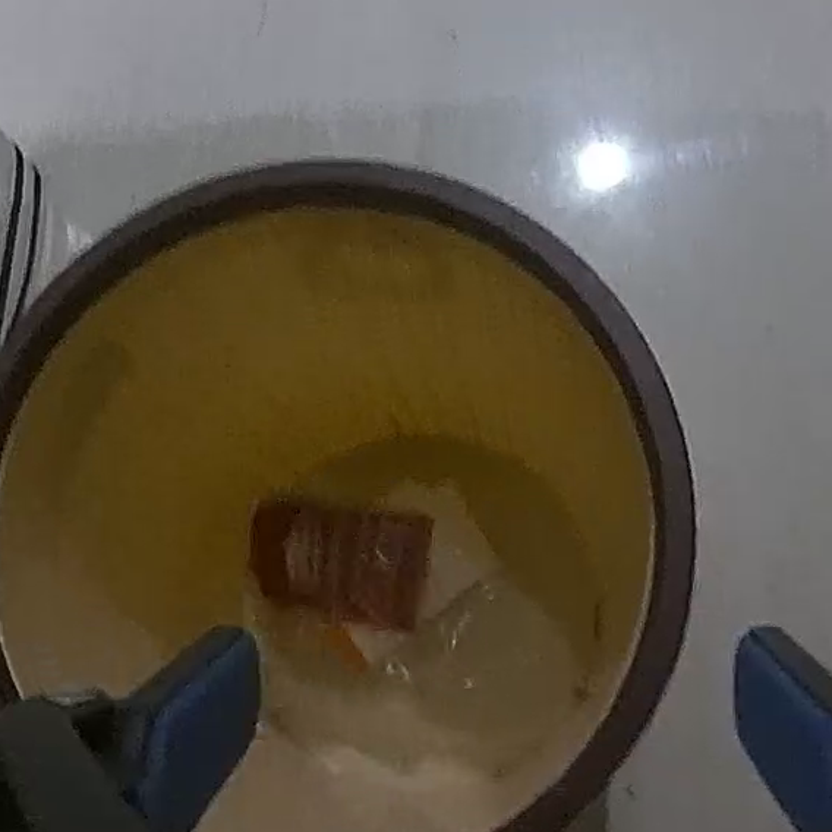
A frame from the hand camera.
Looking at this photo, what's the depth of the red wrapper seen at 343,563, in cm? 55.6 centimeters
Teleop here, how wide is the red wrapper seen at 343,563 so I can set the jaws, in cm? 6.3 centimeters
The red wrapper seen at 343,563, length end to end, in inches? 3.9 inches
